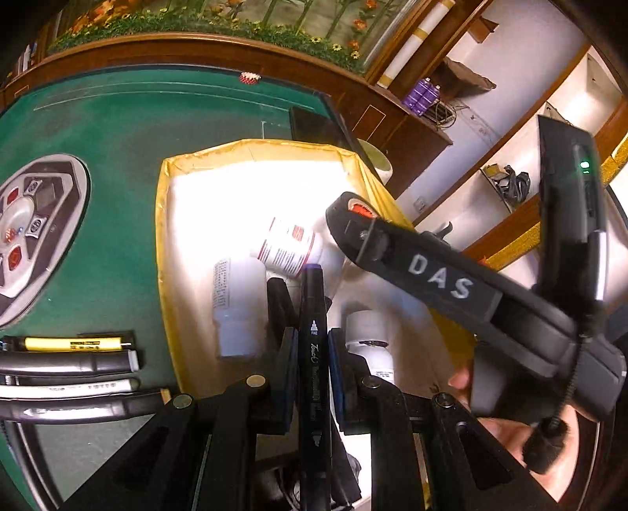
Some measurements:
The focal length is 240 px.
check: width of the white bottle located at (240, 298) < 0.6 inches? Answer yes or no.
no
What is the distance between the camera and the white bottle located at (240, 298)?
12.8 centimeters
